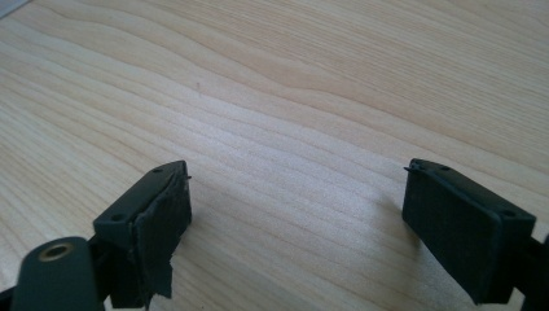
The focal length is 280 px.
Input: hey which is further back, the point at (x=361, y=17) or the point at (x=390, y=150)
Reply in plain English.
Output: It would be the point at (x=361, y=17).
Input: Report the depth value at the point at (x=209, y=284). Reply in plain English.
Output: 9.3 cm from the camera.
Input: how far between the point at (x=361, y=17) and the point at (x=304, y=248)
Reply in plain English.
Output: I'd say 13.2 cm.
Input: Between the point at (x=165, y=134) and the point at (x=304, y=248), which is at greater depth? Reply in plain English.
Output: It would be the point at (x=165, y=134).
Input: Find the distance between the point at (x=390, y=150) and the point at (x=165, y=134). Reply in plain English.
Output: It's about 9.5 cm.
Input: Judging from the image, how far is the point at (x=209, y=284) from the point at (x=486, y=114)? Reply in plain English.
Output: Looks like 13.6 cm.
